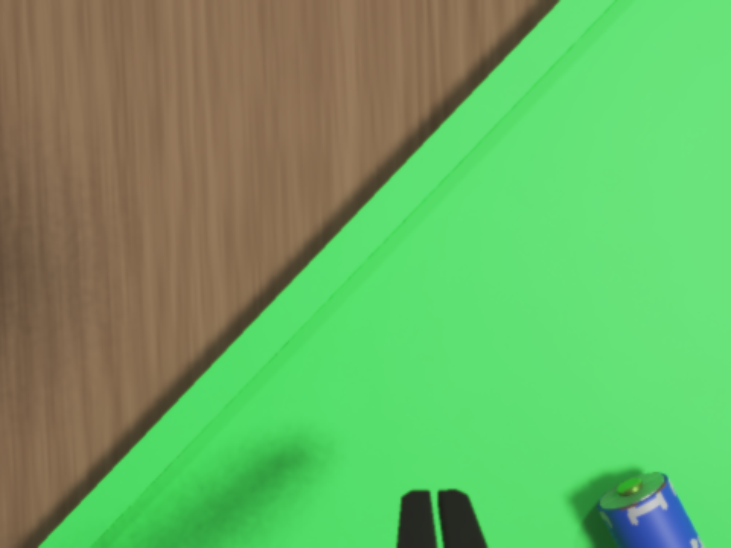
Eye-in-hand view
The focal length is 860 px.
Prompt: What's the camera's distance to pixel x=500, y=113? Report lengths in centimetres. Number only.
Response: 15.9

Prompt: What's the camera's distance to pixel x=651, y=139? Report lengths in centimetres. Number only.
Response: 16.5

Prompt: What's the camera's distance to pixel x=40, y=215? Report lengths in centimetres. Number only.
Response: 17.7

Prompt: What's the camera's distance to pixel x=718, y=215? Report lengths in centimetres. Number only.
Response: 16.5

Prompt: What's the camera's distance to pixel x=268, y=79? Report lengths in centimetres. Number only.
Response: 17.3

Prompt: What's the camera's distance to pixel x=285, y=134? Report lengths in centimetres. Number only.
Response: 17.3

